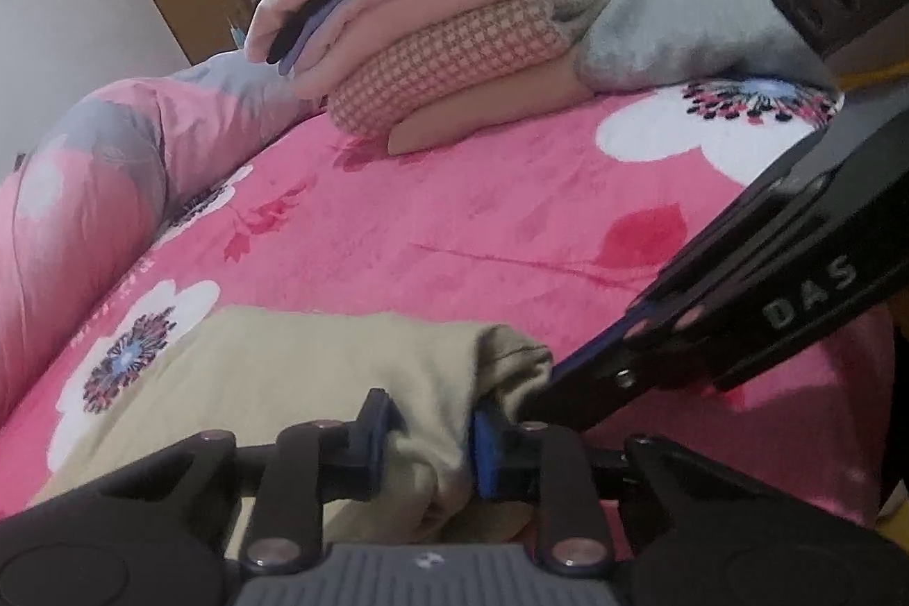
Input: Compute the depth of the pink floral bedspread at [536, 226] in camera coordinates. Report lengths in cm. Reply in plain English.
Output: It's 28.5 cm away.
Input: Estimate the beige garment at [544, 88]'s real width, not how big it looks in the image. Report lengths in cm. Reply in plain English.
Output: It measures about 4.1 cm.
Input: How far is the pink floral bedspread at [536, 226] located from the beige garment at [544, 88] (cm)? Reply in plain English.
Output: They're about 19.5 cm apart.
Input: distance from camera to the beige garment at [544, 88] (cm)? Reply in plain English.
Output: The camera is 42.0 cm from the beige garment at [544, 88].
